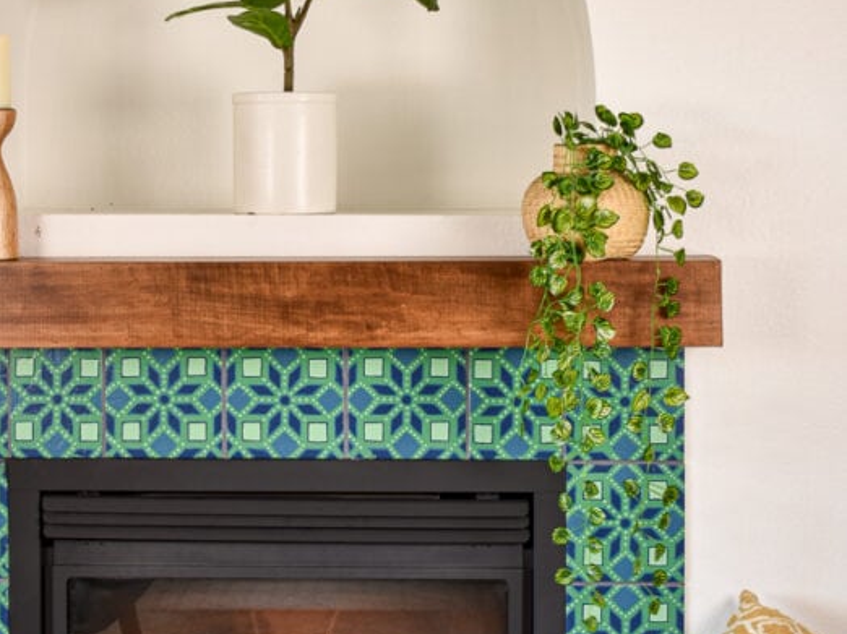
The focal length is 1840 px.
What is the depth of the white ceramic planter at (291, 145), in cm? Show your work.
Edges: (285, 92), (285, 215)
Actual span: about 18.7 cm
Apparent span = 215 - 92 = 123 px
Distance from the camera = focal length * actual span / apparent span = 1840 * 18.7 / 123 = 279.7 cm
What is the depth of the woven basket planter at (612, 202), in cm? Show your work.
Edges: (528, 185), (642, 249)
Actual span: about 18.8 cm
Apparent span = sqrt((642 - 528)^2 + (249 - 185)^2) = 131 px
Distance from the camera = focal length * actual span / apparent span = 1840 * 18.8 / 131 = 264.1 cm
